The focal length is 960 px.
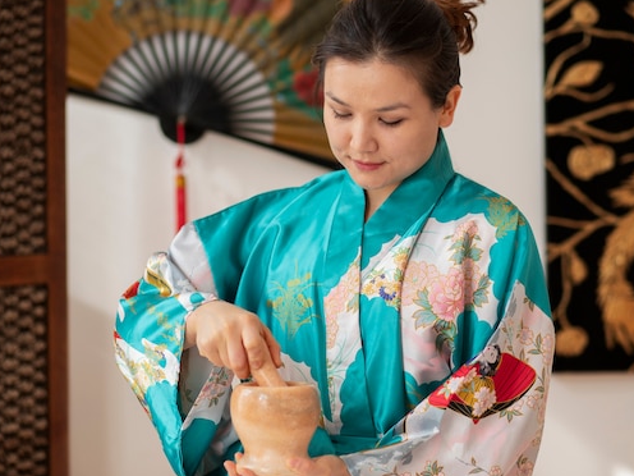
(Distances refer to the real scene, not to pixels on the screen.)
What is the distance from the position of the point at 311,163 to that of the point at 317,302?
5.64ft

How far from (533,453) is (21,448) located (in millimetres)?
1514

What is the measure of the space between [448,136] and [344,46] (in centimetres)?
187

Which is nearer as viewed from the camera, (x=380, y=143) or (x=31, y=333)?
(x=380, y=143)

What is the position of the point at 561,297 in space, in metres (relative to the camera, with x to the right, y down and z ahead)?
(0.78, 0.19, 3.08)

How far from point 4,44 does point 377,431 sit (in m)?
1.49

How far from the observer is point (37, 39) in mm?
2327

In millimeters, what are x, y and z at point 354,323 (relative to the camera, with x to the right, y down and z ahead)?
(51, 115, 1303)

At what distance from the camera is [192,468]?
139 cm

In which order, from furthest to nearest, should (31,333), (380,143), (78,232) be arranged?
(78,232)
(31,333)
(380,143)

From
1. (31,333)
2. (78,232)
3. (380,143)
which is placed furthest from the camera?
(78,232)

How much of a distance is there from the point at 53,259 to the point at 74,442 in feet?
2.88

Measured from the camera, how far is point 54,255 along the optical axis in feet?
7.71

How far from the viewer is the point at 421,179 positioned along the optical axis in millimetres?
1328

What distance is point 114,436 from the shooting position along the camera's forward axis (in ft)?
9.87

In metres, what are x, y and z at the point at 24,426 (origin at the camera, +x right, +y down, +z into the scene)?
(-0.72, 0.46, 2.38)

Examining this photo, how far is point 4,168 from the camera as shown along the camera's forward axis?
2.31 m

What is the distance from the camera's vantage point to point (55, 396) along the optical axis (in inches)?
93.9

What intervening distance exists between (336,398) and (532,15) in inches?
81.9

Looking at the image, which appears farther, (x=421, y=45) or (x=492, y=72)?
(x=492, y=72)

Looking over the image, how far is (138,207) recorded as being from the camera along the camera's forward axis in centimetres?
299

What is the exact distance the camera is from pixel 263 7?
9.69ft

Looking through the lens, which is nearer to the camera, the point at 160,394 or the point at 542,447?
the point at 160,394
